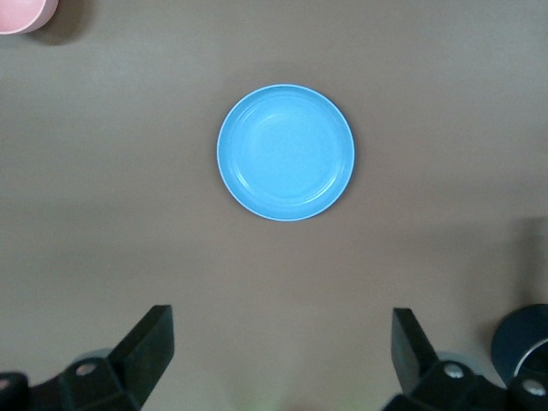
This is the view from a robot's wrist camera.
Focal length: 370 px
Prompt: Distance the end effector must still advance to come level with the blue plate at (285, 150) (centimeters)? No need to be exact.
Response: 40cm

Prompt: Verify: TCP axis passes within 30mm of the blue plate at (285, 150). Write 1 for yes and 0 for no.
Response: 0

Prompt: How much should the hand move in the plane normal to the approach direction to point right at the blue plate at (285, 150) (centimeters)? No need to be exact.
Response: left by 2cm, then up by 6cm

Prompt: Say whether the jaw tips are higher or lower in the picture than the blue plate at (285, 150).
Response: lower

